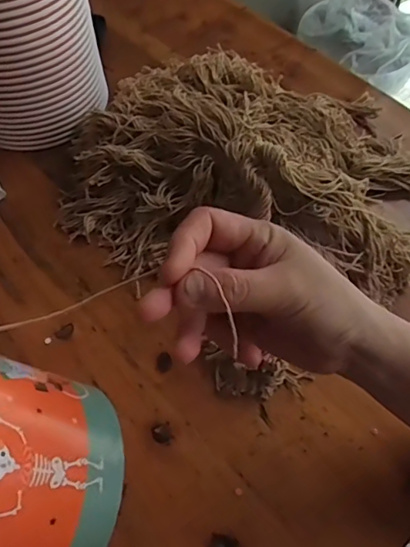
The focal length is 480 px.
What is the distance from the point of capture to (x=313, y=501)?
36.5 centimetres

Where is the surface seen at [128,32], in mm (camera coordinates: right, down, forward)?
(-102, -322, 642)

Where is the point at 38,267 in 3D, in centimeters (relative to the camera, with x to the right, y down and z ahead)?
(-16.0, -0.6, 46.6)

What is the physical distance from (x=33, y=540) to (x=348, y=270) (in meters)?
0.298

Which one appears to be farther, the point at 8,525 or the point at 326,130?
the point at 326,130

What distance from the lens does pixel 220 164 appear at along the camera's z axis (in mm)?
452

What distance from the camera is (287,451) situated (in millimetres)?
384

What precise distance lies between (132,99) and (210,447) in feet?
1.146

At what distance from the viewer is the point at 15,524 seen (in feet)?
0.783

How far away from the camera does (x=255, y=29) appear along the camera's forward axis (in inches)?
25.50

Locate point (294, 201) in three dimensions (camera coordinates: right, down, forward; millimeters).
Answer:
(78, -63, 420)

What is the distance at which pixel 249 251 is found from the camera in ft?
0.828

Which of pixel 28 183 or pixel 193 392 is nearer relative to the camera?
pixel 193 392

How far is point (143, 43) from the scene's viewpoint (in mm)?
636

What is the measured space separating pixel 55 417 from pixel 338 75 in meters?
0.526

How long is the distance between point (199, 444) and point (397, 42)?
1.103 meters

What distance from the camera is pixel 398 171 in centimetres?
49.2

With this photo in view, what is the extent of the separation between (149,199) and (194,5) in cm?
36.8

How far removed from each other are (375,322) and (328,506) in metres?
0.180

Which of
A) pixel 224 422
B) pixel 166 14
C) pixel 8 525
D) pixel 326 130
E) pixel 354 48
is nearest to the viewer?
pixel 8 525

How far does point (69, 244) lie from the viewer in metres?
0.475

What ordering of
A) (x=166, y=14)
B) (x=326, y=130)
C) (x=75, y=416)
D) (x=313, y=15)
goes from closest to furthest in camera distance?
1. (x=75, y=416)
2. (x=326, y=130)
3. (x=166, y=14)
4. (x=313, y=15)

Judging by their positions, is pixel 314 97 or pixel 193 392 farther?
pixel 314 97
